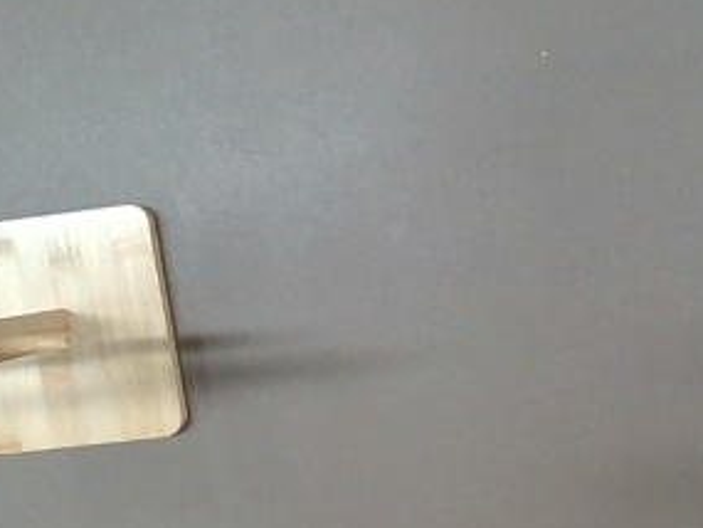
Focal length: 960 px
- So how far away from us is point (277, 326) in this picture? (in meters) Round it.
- It's 0.67 meters away.
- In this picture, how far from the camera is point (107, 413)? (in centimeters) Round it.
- I'd say 69 centimeters.
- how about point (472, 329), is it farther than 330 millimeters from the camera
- yep
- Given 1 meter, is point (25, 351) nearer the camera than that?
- yep
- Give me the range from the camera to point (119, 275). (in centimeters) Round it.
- The depth is 68 centimeters.
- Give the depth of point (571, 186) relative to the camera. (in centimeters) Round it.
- I'd estimate 63 centimeters.
